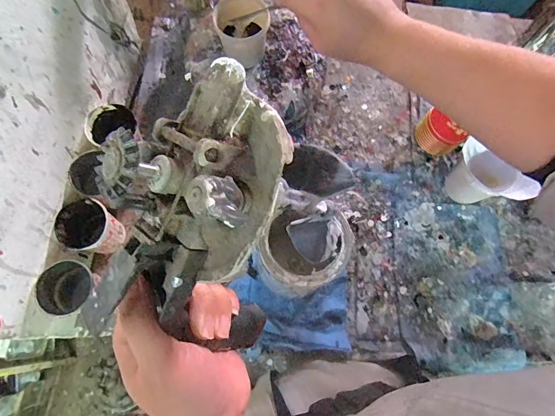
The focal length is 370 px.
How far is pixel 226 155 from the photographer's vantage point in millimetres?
204

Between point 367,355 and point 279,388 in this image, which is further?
point 367,355

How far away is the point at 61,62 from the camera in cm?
44.9

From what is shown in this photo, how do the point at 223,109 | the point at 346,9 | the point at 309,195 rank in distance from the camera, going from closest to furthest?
the point at 223,109, the point at 309,195, the point at 346,9

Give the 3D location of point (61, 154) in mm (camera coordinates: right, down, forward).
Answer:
(-281, -70, 483)

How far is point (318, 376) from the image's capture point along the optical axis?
0.436 metres

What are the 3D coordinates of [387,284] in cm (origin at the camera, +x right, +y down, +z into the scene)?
(16.6, 11.6, 56.4)

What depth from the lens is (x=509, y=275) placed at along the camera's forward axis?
1.867 feet

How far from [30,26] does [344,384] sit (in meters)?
0.513

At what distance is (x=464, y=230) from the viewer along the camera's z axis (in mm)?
598

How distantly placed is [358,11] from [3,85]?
0.363 m

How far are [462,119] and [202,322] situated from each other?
30.7 centimetres

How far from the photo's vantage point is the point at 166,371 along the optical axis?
22.8cm

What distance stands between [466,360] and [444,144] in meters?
0.327

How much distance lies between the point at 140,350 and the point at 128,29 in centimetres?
55.1

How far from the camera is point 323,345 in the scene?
51.2cm

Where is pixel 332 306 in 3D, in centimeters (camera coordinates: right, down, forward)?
(8.1, 14.4, 54.8)

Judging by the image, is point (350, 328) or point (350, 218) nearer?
point (350, 328)

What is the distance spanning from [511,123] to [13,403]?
135.4 centimetres

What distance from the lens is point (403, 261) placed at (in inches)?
22.64

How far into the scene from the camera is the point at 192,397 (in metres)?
0.238

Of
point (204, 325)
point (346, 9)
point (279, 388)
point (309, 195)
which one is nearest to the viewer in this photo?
point (204, 325)

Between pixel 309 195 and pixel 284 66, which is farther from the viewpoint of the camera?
pixel 284 66
